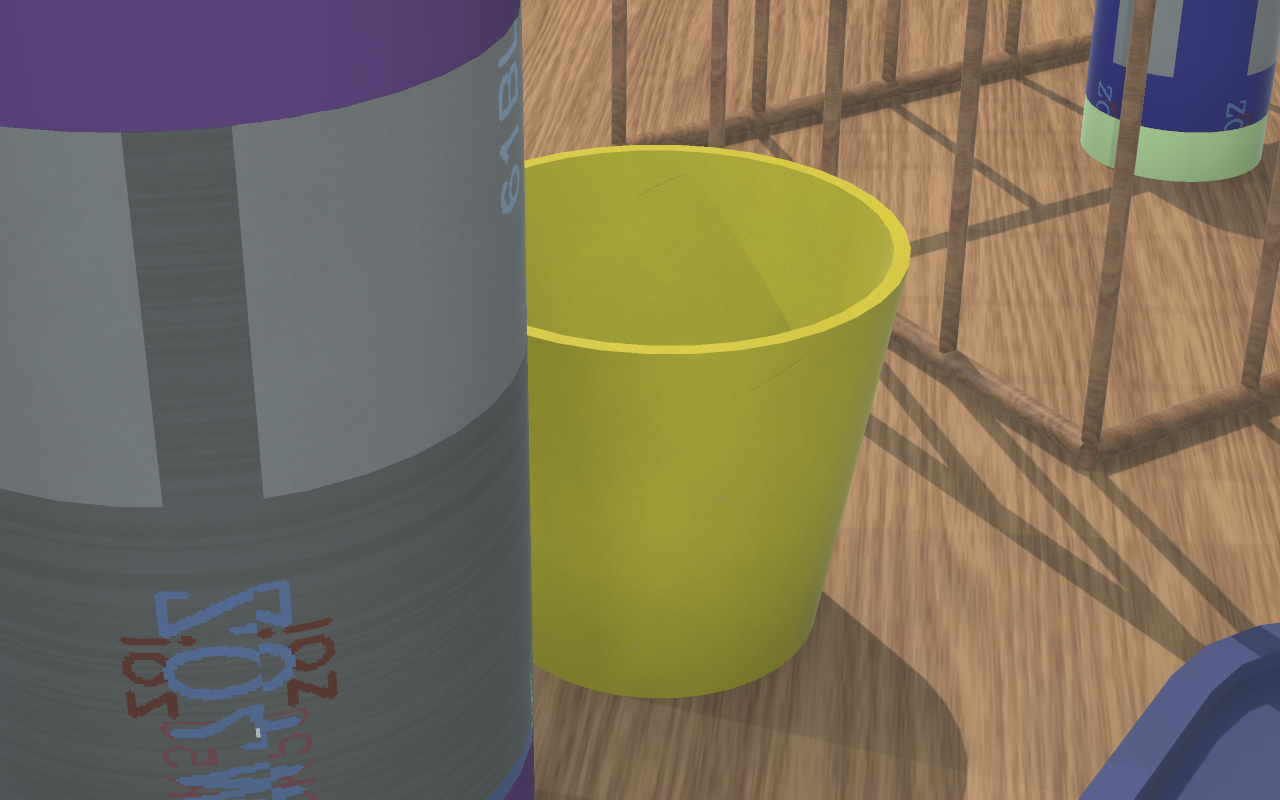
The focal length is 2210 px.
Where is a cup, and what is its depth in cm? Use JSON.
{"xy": [694, 440], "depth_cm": 37.3}
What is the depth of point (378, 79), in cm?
25.3
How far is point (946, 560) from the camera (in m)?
0.45
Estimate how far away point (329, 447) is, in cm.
27.0
